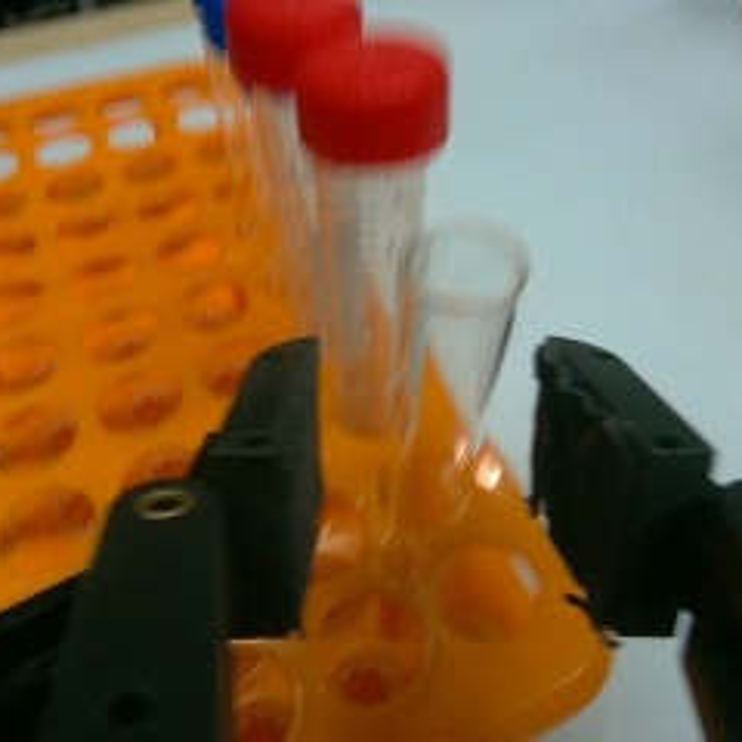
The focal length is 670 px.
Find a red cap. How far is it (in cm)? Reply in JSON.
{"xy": [375, 81], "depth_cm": 8.3}
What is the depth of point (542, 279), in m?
0.241
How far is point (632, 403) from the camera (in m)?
0.082
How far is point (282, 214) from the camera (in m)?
0.122
